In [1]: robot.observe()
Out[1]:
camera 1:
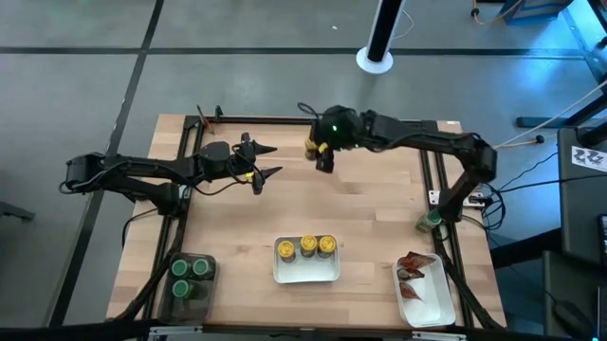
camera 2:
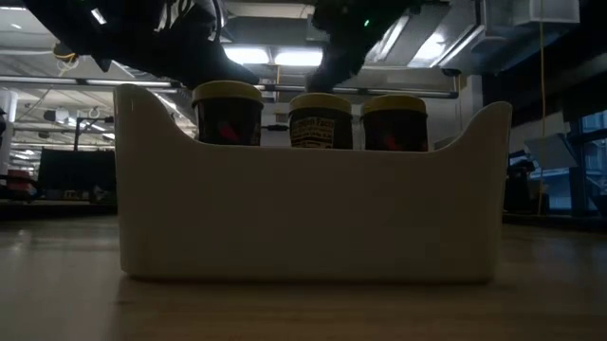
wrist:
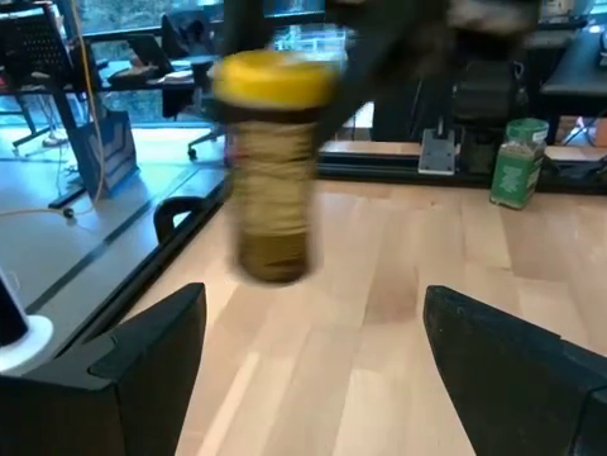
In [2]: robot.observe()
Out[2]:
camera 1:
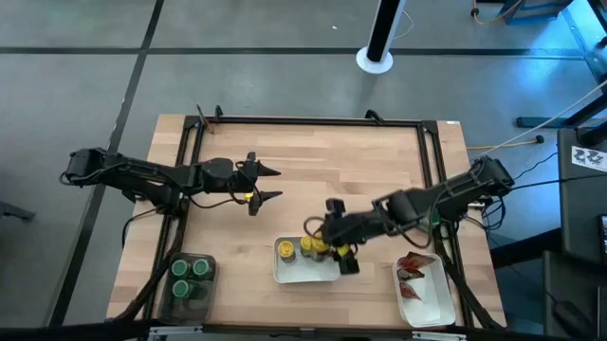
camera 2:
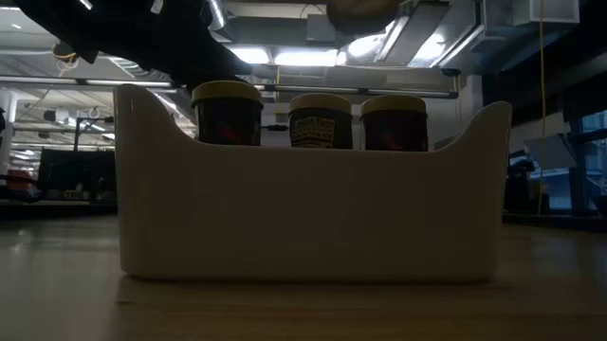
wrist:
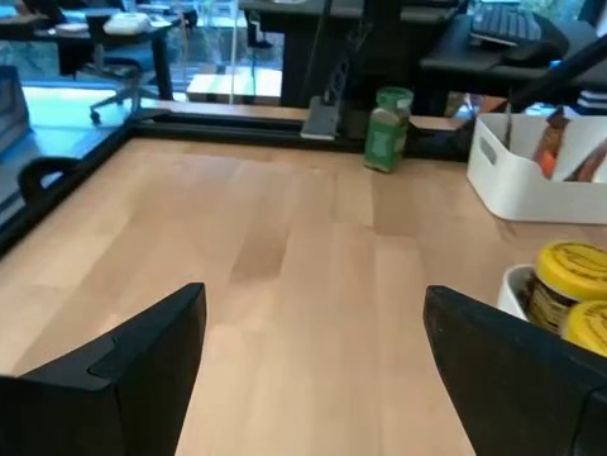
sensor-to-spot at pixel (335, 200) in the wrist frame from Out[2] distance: 523 mm
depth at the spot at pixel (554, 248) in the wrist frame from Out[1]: 483 mm
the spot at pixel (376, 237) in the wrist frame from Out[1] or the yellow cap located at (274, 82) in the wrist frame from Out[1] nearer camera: the yellow cap located at (274, 82) in the wrist frame from Out[1]
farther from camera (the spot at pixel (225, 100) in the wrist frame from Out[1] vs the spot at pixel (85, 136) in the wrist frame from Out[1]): the spot at pixel (85, 136) in the wrist frame from Out[1]
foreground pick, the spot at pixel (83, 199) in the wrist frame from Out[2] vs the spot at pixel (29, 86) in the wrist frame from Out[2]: the spot at pixel (83, 199) in the wrist frame from Out[2]
